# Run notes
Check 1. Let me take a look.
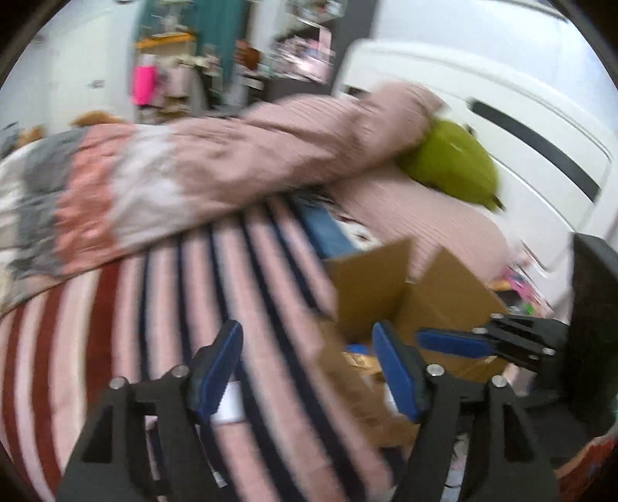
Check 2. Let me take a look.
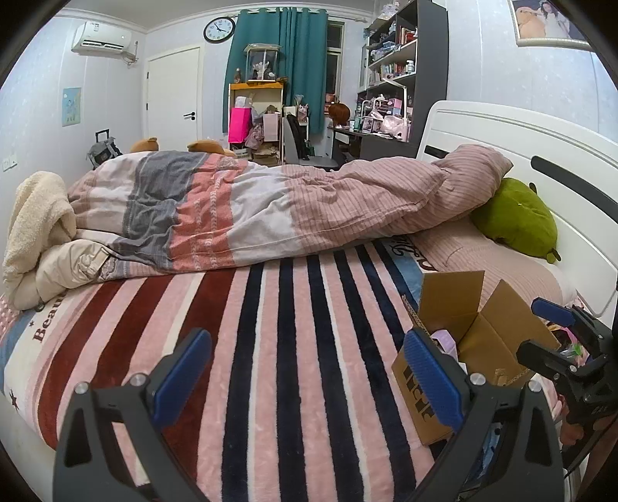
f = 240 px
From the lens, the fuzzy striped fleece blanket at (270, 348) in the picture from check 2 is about 372 millimetres away.
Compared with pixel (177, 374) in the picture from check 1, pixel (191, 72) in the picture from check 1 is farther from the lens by 1112 millimetres.
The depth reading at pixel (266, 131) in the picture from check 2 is 2261 millimetres.
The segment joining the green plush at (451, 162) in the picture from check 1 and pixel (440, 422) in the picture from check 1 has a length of 662 millimetres.
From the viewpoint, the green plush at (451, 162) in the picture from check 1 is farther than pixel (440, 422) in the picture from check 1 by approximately 464 millimetres.
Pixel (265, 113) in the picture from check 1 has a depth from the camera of 488 millimetres.
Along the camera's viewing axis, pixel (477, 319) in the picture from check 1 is 222 millimetres out.
